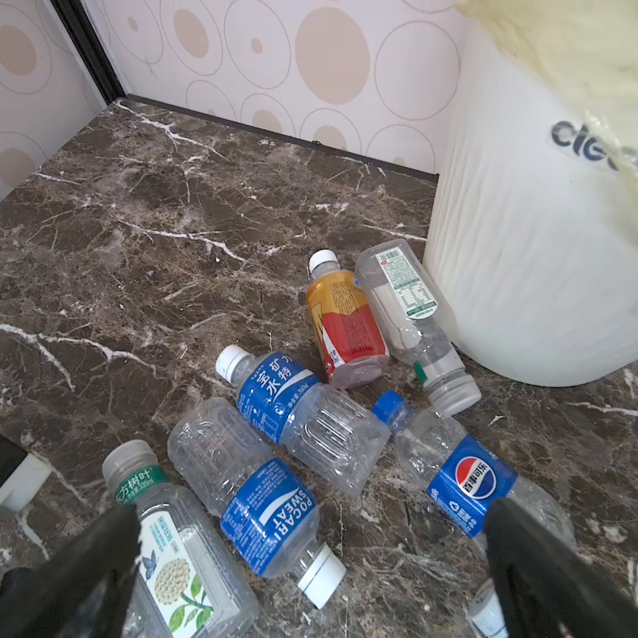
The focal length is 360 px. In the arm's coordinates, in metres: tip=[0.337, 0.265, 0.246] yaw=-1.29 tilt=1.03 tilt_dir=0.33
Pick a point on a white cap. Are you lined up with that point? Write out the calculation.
White cap: at (321, 579)
Going straight down, the gripper lands at: (332, 543)
Offset right in the image ≈ -0.008 m
Offset up in the image ≈ -0.020 m
Image right, in the arm's axes = (cos(yaw), sin(yaw)) = (cos(-1.29), sin(-1.29)) = (0.277, -0.961)
Image up, in the arm's axes = (-sin(yaw), cos(yaw)) = (0.961, 0.277)
Move = offset right · image right + offset up · image up = -0.008 · (0.277, -0.961) + (-0.020) · (0.961, 0.277) = (-0.021, 0.002) m
Goal = tip + move = (0.337, 0.265) + (-0.021, 0.002) = (0.316, 0.267) m
Length of the move = √((-0.021)² + 0.002²) = 0.021 m
Lined up (within 0.02 m)? 0.021 ≥ 0.02, so no
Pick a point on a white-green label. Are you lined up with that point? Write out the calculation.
White-green label: at (410, 288)
Going straight down, the gripper lands at: (332, 543)
Offset right in the image ≈ 0.079 m
Offset up in the image ≈ 0.187 m
Image right, in the arm's axes = (cos(yaw), sin(yaw)) = (cos(-1.29), sin(-1.29)) = (0.277, -0.961)
Image up, in the arm's axes = (-sin(yaw), cos(yaw)) = (0.961, 0.277)
Move = offset right · image right + offset up · image up = 0.079 · (0.277, -0.961) + 0.187 · (0.961, 0.277) = (0.202, -0.024) m
Goal = tip + move = (0.337, 0.265) + (0.202, -0.024) = (0.539, 0.241) m
Length of the move = √(0.202² + (-0.024)²) = 0.203 m
Lined up (within 0.02 m)? 0.203 ≥ 0.02, so no
